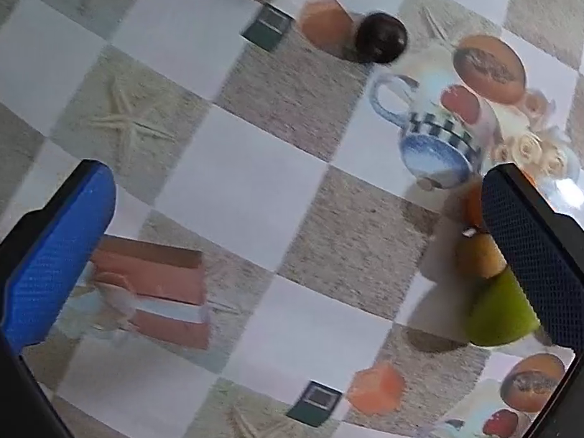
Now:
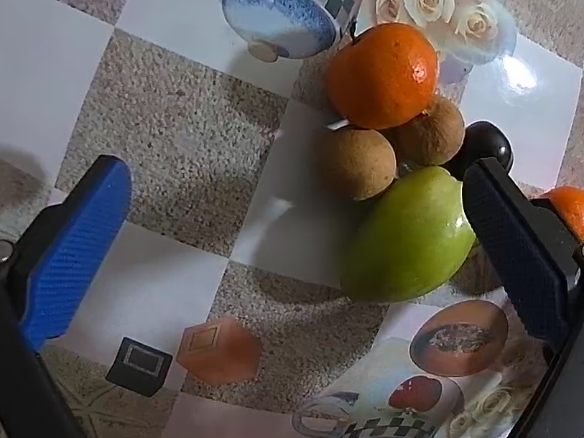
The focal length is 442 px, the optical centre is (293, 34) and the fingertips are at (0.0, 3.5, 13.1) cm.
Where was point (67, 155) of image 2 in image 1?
[289, 251]
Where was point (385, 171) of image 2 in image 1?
[497, 262]
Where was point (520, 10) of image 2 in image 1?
[582, 152]
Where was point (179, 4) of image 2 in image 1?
[373, 151]
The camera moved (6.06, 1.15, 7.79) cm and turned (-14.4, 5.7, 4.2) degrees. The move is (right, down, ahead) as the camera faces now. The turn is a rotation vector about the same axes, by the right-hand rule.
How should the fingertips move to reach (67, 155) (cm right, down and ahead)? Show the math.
Same point in image 1: (289, 251)
Lens distortion: too large to triangulate
Depth by eye: about 13.3 cm
Right of the camera: about -7.7 cm
Down from the camera: about 4.1 cm
Offset = (right, down, depth) - fingertips = (-7.7, 4.1, 13.3) - (0.0, 3.5, 13.1) = (-7.7, 0.6, 0.2) cm
Between the fingers? no
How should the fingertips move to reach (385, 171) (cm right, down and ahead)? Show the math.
Same point in image 1: (497, 262)
Lens distortion: too large to triangulate
Depth by eye: about 13.4 cm
Right of the camera: about 2.9 cm
Down from the camera: about 4.4 cm
Offset = (right, down, depth) - fingertips = (2.9, 4.4, 13.4) - (0.0, 3.5, 13.1) = (2.9, 0.9, 0.3) cm
Between the fingers? maybe
